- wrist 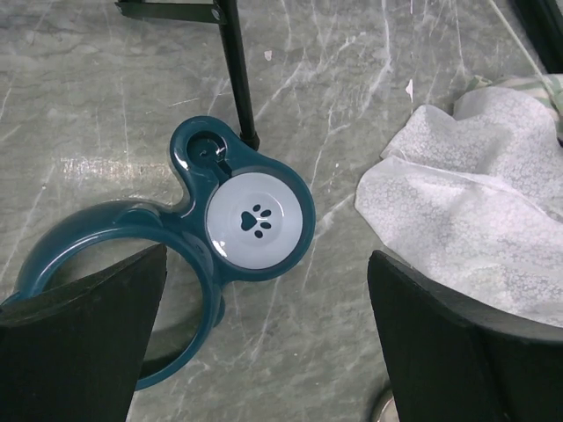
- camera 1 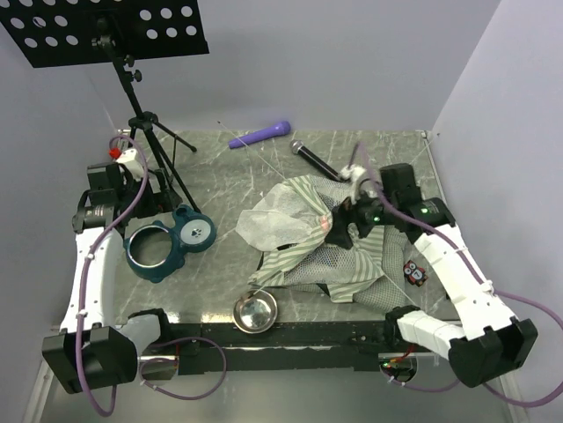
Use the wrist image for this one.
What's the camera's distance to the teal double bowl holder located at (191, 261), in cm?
26.7

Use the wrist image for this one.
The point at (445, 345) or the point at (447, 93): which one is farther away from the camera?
point at (447, 93)

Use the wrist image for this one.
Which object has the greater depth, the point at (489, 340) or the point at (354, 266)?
point at (354, 266)

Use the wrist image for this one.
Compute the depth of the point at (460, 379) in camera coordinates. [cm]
7.2

